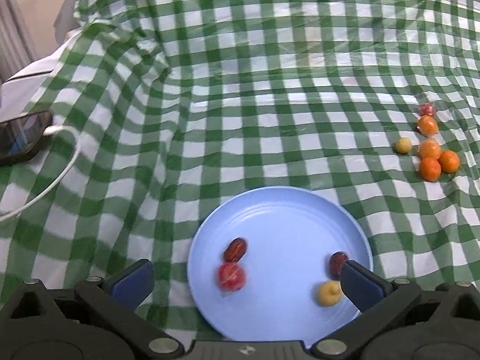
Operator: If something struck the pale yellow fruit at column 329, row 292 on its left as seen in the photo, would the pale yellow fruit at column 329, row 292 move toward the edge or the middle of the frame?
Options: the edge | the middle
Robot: the edge
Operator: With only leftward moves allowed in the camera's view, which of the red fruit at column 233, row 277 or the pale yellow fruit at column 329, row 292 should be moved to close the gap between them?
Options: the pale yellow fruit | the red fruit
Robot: the pale yellow fruit
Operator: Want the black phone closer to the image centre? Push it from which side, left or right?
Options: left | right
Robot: left
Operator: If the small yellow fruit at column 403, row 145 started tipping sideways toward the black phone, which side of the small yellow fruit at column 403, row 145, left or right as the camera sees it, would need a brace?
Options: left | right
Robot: left
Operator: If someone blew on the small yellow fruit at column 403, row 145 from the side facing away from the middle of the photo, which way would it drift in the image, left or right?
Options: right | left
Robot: left
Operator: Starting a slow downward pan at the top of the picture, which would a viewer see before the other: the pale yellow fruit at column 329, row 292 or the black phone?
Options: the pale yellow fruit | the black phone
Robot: the black phone
